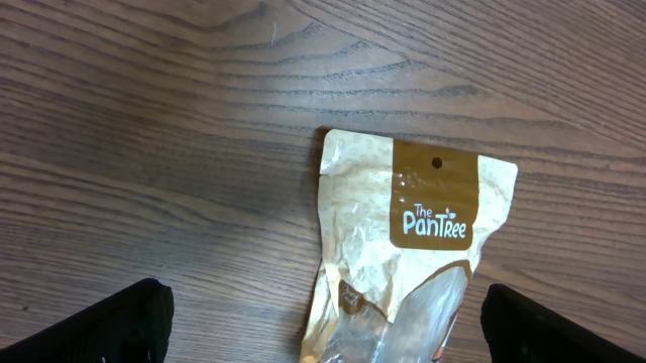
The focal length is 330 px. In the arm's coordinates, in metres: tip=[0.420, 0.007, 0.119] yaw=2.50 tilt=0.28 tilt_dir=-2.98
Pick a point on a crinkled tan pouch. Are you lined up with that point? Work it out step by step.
Crinkled tan pouch: at (416, 198)
Going straight down, the gripper lands at: (284, 185)
Offset right in the image ≈ 0.078 m
Offset up in the image ≈ -0.002 m
Image right, in the arm's axes = (cos(yaw), sin(yaw)) = (cos(2.50), sin(2.50)) = (-0.801, 0.598)
Image up, in the arm's axes = (-sin(yaw), cos(yaw)) = (-0.598, -0.801)
Move = offset right × image right + offset up × image up = 0.078 × (-0.801, 0.598) + (-0.002) × (-0.598, -0.801) = (-0.061, 0.048) m
Target = tip + move = (0.420, 0.007) + (-0.061, 0.048) = (0.359, 0.055) m
Distance to move = √((-0.061)² + 0.048²) = 0.078 m
Lined up (within 0.02 m)? 0.078 ≥ 0.02, so no
